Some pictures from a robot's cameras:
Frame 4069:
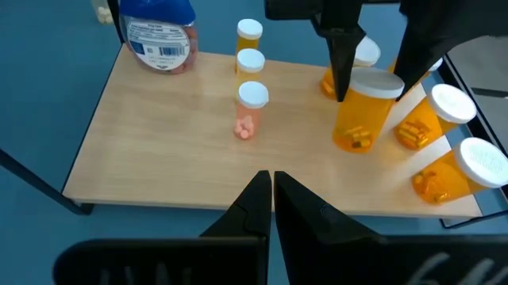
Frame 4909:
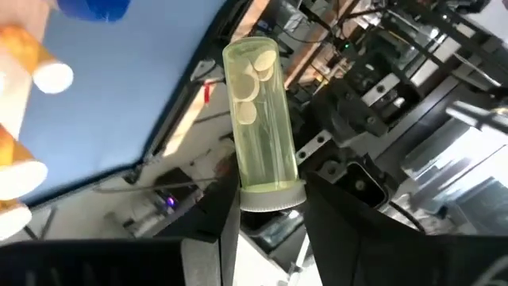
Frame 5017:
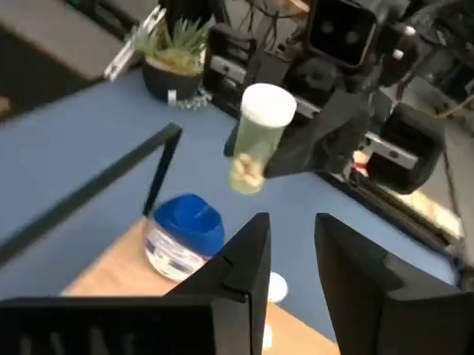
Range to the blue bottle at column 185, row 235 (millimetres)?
267 millimetres
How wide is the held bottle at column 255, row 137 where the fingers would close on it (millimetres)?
23 millimetres
